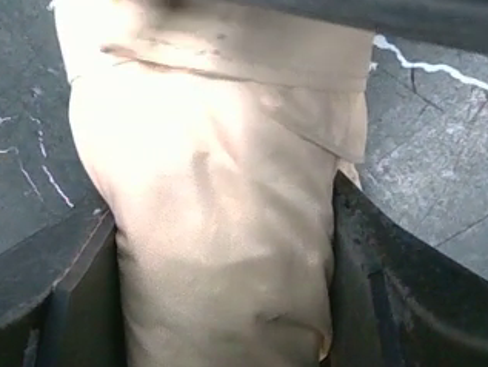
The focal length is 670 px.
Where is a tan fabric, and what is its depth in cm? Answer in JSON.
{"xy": [214, 105], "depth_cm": 9.5}
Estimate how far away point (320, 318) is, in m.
0.11
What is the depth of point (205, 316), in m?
0.11
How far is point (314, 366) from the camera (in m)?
0.12
